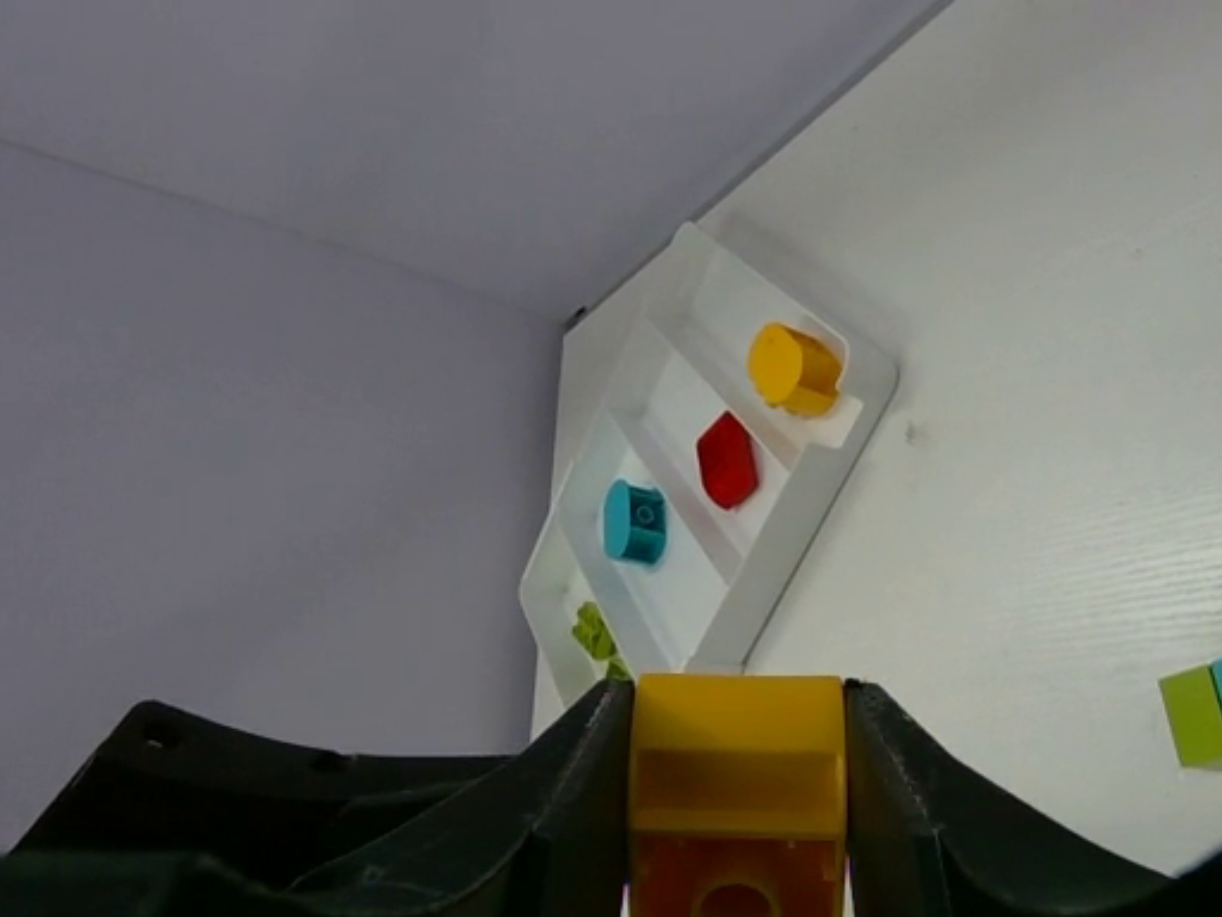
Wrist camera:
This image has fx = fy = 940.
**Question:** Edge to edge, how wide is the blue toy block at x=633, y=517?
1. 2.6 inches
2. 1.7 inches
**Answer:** 2. 1.7 inches

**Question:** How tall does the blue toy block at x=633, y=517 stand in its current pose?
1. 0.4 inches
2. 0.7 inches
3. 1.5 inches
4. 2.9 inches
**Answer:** 3. 1.5 inches

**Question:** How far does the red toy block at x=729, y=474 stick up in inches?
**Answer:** 1.1 inches

